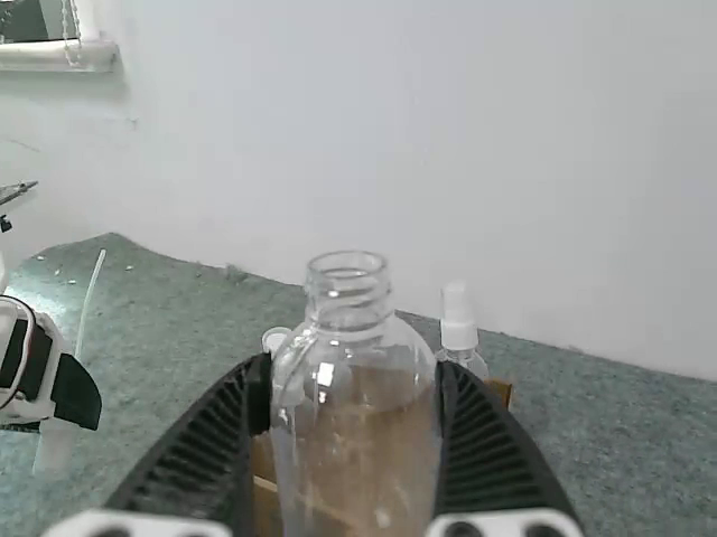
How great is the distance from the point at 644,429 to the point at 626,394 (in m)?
0.042

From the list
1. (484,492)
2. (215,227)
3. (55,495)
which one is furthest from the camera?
(215,227)

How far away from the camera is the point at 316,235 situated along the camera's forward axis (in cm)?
63.5

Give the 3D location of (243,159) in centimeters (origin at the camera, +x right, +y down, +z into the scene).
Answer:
(-15.4, -13.6, 62.4)

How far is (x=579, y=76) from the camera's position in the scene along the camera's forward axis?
0.437m

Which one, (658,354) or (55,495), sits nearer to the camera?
(55,495)

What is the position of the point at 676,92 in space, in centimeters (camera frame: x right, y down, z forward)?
(25.3, -14.6, 41.6)

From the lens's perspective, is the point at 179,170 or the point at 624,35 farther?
the point at 179,170

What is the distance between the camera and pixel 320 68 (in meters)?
0.523

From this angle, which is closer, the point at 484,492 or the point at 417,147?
the point at 484,492

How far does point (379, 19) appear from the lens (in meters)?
0.476

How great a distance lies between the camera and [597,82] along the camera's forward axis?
0.434 meters

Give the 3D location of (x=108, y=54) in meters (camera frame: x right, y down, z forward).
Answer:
(-0.333, -0.276, 0.647)

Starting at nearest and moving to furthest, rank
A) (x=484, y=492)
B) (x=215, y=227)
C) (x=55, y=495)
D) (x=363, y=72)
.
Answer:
1. (x=484, y=492)
2. (x=55, y=495)
3. (x=363, y=72)
4. (x=215, y=227)

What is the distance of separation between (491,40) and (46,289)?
0.582 meters

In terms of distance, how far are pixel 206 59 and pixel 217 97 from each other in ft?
0.138

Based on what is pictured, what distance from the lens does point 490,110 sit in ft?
1.572

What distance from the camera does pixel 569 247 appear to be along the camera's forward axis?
51.8 centimetres

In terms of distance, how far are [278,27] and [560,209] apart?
0.341 m

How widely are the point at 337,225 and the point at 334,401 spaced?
507mm

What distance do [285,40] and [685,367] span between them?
531 mm

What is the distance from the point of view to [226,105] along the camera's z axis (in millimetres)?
597

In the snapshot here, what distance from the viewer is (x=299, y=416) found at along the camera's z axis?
11.9cm
